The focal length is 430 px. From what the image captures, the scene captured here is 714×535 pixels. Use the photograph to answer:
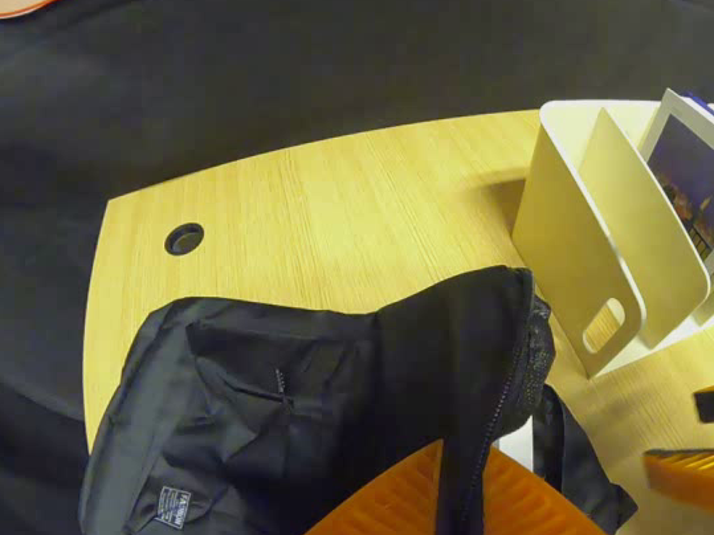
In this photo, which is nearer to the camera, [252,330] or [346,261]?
[252,330]

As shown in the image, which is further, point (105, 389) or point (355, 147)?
point (355, 147)

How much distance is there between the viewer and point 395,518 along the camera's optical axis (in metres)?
0.088

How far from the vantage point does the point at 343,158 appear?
1.918 feet

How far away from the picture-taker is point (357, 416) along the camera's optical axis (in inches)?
12.31

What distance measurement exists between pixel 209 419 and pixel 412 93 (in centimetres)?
51.8

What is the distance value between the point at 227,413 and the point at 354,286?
0.668 feet

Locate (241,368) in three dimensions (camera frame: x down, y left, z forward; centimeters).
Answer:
(9.6, 10.2, 34.7)

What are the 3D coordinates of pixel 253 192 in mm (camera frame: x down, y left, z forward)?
(-114, 144, 560)

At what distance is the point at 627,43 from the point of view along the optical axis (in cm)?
47.8

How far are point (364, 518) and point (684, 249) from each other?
1.155 ft

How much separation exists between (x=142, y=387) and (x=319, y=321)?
17.9cm

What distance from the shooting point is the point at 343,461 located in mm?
293

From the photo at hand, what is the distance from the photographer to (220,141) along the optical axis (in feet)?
1.826

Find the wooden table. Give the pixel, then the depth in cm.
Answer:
(353, 197), 53.5 cm

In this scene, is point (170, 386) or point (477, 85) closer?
point (170, 386)

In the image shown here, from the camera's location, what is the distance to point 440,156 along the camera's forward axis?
0.574m

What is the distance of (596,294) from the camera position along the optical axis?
1.042 feet

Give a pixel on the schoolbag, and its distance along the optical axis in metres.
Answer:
[302, 409], 0.319 metres
